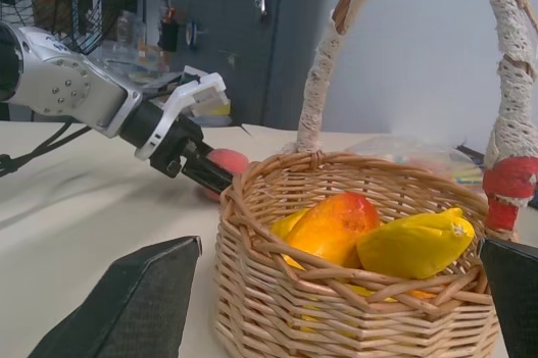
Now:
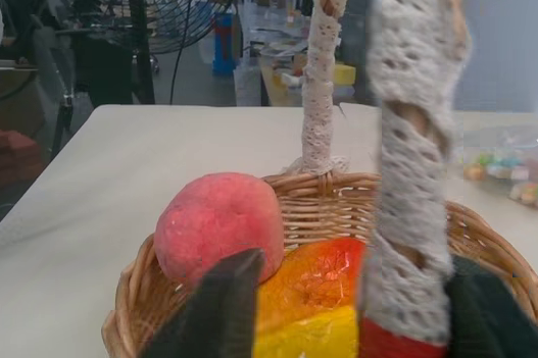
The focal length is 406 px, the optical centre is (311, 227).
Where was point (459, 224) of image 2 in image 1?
[409, 179]
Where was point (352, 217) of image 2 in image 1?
[327, 188]
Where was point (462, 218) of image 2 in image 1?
[414, 176]
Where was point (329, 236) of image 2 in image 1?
[313, 203]
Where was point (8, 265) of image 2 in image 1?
out of view
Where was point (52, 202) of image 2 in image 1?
out of view
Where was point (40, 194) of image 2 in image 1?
out of view
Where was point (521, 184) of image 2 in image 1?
hidden
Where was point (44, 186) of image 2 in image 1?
out of view
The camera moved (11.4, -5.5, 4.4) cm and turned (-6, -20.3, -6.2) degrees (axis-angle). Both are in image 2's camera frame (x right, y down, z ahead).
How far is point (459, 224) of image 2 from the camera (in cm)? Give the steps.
Match in image 1: (409, 179)
Lens distortion: small
With the camera's turn undone = (409, 179) rotated by (6, 20.3, 6.2) degrees = (596, 144)
Parallax in x = 596 - 459 = 137 px
Pixels from centre = 596 - 311 = 285 px
Depth = (focal length × move right - pixels from centre × move ahead) / parallax = (406 × 11.4 - 285 × 4.4) / 137 = (4628.4 - 1254) / 137 = 3374.4 / 137 = 24.6 cm
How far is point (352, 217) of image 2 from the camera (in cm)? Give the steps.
Match in image 1: (327, 188)
Lens distortion: small
With the camera's turn undone = (327, 188) rotated by (6, 20.3, 6.2) degrees = (488, 149)
Parallax in x = 488 - 352 = 136 px
Pixels from centre = 488 - 311 = 177 px
Depth = (focal length × move right - pixels from centre × move ahead) / parallax = (406 × 11.4 - 177 × 4.4) / 136 = (4628.4 - 778.8) / 136 = 3849.6 / 136 = 28.3 cm
